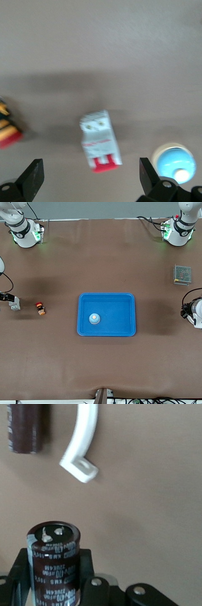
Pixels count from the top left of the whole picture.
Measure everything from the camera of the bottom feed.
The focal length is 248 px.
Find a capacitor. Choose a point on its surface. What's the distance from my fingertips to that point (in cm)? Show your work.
Where the fingertips would meet: pixel (54, 571), depth ≈ 16.4 cm
Capacitor: pixel (53, 562), depth ≈ 12.7 cm
Ahead = object depth − fingertip depth = 12.7 − 16.4 = -3.7 cm
Right of the fingertips ≈ 0.2 cm
Down from the fingertips ≈ -1.9 cm
Straight-line distance = √(ahead² + right² + down²) = √((-3.7)² + 0.2² + (-1.9)²) = 4.2 cm
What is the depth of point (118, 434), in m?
0.203
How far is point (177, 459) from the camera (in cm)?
19.5
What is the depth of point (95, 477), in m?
0.223
